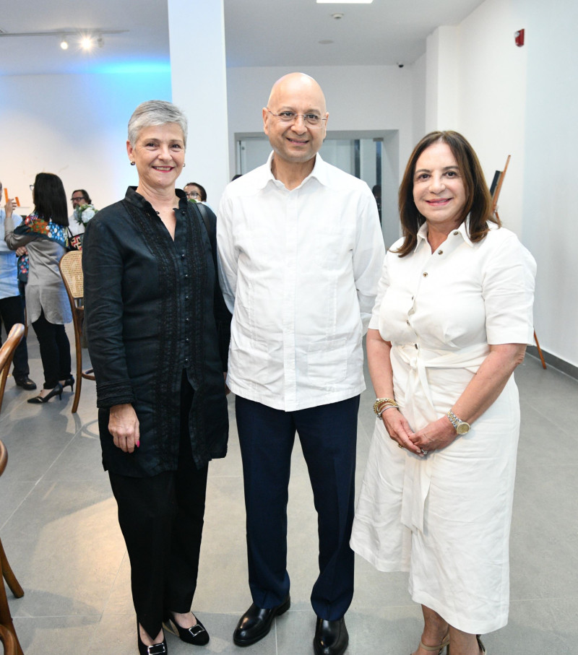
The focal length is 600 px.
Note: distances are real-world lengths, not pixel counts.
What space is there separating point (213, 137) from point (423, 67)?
16.1 ft

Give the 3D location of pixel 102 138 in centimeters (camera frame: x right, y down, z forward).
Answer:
(-306, -311, 988)

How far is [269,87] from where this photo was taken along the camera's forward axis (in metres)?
9.83

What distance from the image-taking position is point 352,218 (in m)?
1.76

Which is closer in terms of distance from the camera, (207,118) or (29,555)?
(29,555)

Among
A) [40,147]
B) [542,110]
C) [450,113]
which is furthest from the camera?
[40,147]

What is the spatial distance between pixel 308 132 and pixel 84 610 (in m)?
1.78

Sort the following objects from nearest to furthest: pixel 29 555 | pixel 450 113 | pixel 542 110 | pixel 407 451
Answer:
pixel 407 451 < pixel 29 555 < pixel 542 110 < pixel 450 113

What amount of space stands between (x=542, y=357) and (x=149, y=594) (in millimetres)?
4320

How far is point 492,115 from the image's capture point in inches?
260

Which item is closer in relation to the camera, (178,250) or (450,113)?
(178,250)

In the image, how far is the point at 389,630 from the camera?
1988mm

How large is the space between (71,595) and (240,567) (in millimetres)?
632

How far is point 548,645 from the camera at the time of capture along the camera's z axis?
6.20 ft

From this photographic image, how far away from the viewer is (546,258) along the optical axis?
5.36 meters

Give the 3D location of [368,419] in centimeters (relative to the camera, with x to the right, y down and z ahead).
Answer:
(54, 62, 406)

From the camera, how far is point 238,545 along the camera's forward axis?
2527mm

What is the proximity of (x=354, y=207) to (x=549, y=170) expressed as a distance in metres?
4.17

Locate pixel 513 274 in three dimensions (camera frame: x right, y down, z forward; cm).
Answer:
(52, -12, 139)

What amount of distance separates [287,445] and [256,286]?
51 cm

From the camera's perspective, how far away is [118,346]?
1598 mm

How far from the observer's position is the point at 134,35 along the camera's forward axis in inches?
313

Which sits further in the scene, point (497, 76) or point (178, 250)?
point (497, 76)
